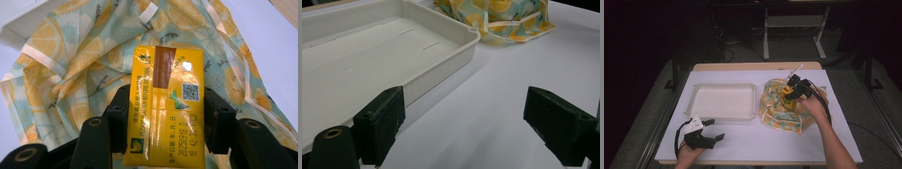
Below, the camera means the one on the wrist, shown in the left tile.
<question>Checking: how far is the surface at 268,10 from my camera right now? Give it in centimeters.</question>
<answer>Maybe 23.2 cm.</answer>
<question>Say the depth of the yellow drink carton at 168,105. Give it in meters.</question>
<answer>Maybe 0.080 m.</answer>
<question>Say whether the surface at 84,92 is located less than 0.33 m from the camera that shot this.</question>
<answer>yes</answer>
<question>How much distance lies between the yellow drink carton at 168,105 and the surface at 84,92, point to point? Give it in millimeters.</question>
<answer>~98 mm</answer>
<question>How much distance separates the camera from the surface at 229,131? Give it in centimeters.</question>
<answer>7.0 cm from the camera.</answer>
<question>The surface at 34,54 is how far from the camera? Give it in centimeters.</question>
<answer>Depth: 11.5 cm.</answer>
